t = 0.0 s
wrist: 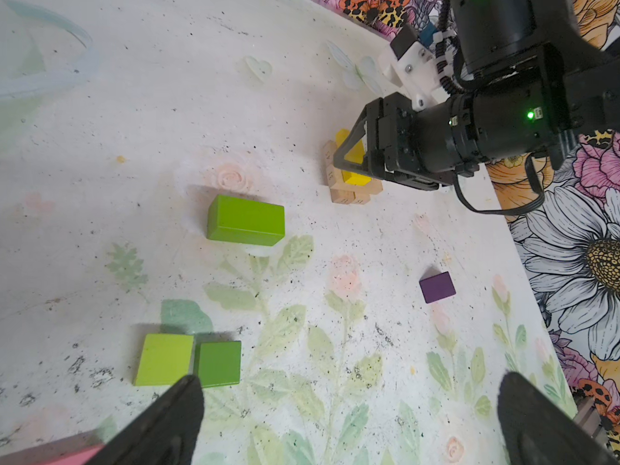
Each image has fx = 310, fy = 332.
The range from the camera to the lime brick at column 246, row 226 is 278 millimeters.
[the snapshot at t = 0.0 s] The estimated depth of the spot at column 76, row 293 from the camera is 235 millimeters.
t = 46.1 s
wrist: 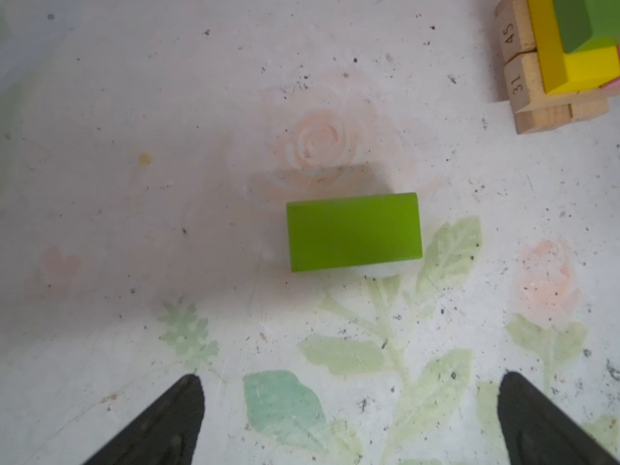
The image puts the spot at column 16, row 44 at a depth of 168 millimeters.
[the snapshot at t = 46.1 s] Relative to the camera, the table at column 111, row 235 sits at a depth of 167 millimeters.
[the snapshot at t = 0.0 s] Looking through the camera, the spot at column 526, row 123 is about 197 millimeters away.
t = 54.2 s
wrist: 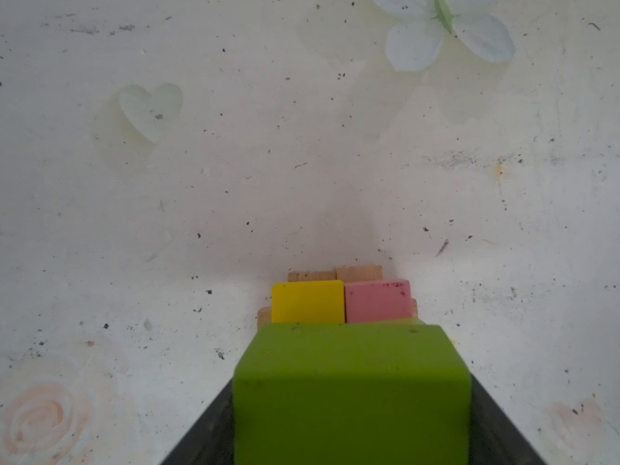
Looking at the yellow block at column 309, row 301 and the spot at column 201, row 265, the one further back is the spot at column 201, row 265.
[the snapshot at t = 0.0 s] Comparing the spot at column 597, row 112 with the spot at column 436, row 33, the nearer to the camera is the spot at column 597, row 112.
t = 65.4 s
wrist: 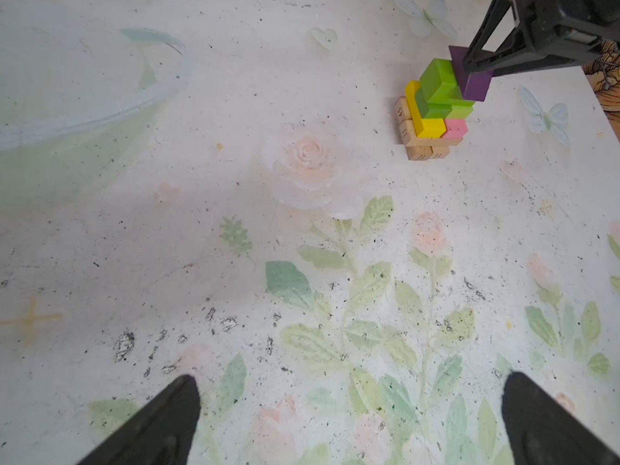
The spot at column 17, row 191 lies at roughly 264 millimeters from the camera.
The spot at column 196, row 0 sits 350 millimeters from the camera.
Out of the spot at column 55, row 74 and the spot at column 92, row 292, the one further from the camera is the spot at column 55, row 74.
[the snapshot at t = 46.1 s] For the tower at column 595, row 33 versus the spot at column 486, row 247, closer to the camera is the tower at column 595, row 33.
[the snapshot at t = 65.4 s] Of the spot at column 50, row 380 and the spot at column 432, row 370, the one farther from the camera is the spot at column 432, row 370.
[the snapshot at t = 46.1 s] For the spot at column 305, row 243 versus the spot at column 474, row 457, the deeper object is the spot at column 474, row 457.
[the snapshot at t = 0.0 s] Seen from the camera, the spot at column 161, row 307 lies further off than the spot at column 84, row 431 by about 40 millimeters.
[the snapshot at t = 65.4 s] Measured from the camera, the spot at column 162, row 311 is 260 millimeters away.
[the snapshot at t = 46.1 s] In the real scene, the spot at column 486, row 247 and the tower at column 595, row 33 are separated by 105 millimeters, point to point.
